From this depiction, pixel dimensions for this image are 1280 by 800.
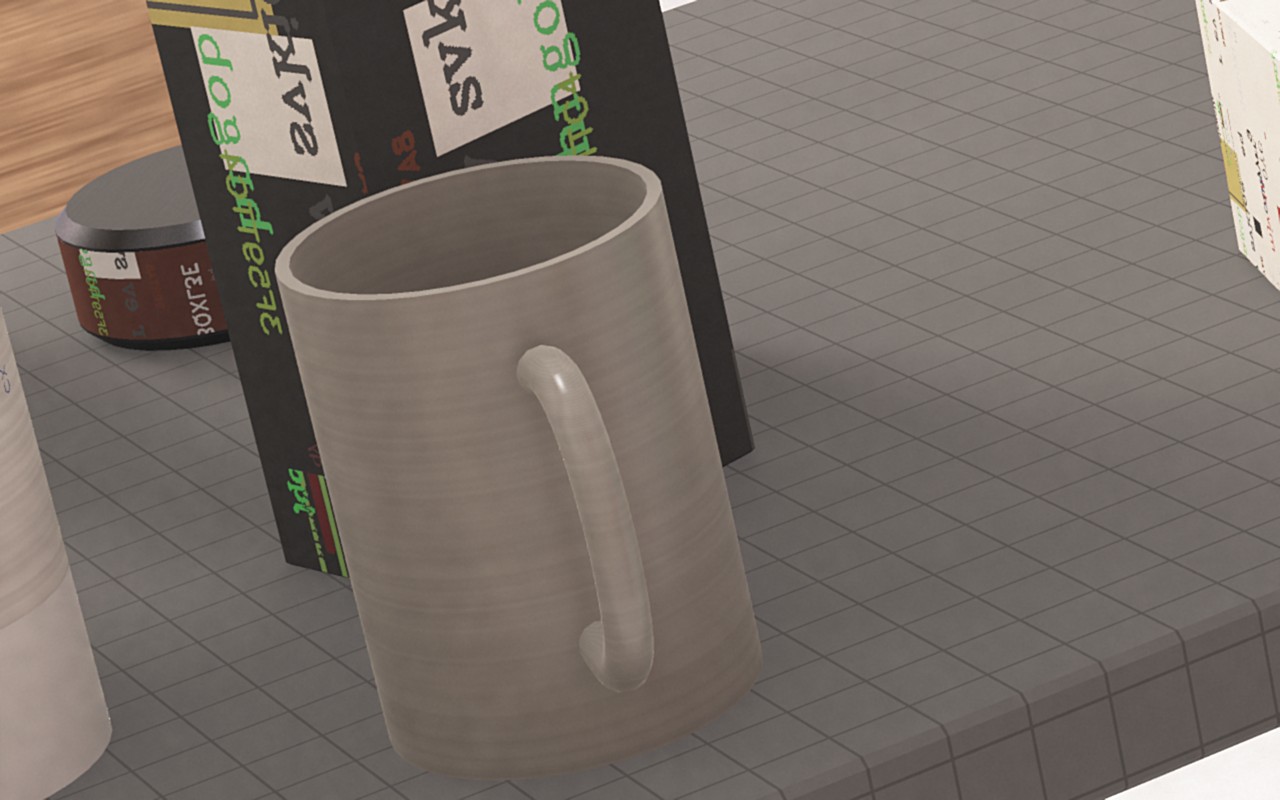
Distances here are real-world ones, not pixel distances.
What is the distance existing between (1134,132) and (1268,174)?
163mm

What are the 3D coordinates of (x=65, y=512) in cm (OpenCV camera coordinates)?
(-14.3, 2.8, 124.8)

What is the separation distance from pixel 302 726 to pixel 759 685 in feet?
0.339

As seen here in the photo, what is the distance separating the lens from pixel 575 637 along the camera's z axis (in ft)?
3.367

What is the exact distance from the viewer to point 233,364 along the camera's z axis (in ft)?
4.361

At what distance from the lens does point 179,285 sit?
1338 millimetres

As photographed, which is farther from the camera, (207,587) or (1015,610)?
(207,587)

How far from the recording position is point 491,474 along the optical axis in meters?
1.014

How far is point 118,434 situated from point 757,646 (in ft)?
0.929

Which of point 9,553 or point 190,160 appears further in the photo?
point 190,160

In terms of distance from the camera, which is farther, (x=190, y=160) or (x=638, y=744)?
(x=190, y=160)

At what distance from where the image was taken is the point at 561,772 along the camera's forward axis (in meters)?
1.036

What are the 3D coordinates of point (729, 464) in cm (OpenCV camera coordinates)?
(2.1, 1.5, 118.4)

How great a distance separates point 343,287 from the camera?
106.6cm

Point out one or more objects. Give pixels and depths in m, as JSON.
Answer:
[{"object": "mug", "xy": [522, 466], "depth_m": 1.013}]

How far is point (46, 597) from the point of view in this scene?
107.9 centimetres

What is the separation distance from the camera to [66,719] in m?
1.085

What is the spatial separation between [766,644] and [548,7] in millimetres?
157
